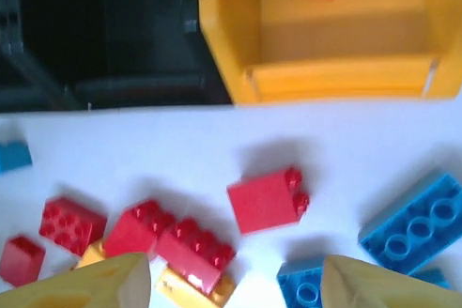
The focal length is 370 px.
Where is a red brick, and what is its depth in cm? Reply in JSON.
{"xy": [267, 199], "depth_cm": 22.3}
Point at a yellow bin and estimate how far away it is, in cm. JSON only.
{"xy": [337, 74], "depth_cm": 19.4}
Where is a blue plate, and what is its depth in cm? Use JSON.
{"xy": [422, 219], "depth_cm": 20.5}
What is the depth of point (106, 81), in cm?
23.8
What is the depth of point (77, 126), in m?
0.30
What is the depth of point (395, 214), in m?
0.21
